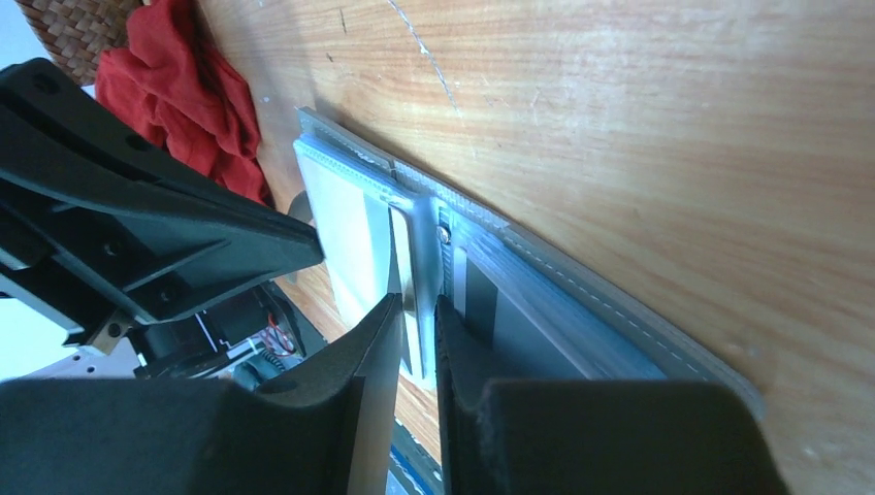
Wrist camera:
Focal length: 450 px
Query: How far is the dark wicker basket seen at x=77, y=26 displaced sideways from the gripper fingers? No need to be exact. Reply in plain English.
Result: To line the gripper up with the dark wicker basket seen at x=77, y=26, it needs to move 0.27 m left.
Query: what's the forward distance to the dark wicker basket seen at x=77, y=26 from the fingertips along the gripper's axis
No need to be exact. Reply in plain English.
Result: Along where the gripper points, the separation between its tips and the dark wicker basket seen at x=77, y=26 is 0.27 m.
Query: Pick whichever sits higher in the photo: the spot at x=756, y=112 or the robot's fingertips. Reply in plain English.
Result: In the photo, the spot at x=756, y=112 appears higher than the robot's fingertips.
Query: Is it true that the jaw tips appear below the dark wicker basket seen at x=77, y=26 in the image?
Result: Yes.
